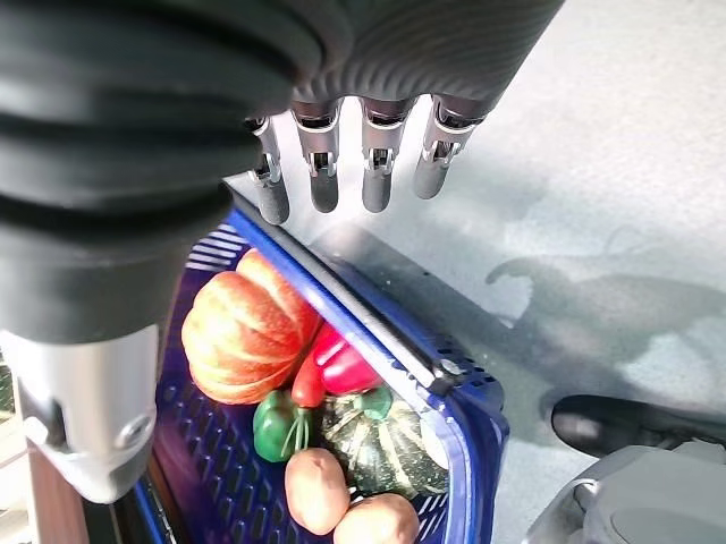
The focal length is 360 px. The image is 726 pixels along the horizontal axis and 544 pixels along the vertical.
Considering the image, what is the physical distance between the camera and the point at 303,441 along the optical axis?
456 mm

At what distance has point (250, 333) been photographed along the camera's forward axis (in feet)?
1.386

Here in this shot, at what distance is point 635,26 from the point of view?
0.527 meters

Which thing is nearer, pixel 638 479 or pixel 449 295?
pixel 638 479

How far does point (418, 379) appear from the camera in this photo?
0.232m

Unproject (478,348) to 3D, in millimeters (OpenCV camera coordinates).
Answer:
(213, 94, 580)

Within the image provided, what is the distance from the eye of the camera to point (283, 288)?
17.31 inches

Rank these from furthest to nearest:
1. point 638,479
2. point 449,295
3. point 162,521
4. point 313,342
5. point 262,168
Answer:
point 449,295, point 313,342, point 162,521, point 638,479, point 262,168

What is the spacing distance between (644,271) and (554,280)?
0.350 ft

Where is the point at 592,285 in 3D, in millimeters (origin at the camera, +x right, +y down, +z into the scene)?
(352, -7, 516)

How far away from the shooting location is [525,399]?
542mm

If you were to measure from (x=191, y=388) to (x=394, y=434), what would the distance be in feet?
0.945

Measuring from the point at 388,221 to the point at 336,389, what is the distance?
37.2 centimetres

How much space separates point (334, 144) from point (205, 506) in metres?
0.413

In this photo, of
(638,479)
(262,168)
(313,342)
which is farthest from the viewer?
(313,342)

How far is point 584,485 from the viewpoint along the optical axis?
24.2 cm

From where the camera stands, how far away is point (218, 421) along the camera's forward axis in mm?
488

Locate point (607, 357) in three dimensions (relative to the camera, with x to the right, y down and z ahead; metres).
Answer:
(0.359, 0.093, 0.498)

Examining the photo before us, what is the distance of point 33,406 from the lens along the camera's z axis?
0.062 metres

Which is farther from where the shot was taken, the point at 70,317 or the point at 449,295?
the point at 449,295

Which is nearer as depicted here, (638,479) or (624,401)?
(638,479)

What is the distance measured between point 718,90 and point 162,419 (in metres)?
0.841

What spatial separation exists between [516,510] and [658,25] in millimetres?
736
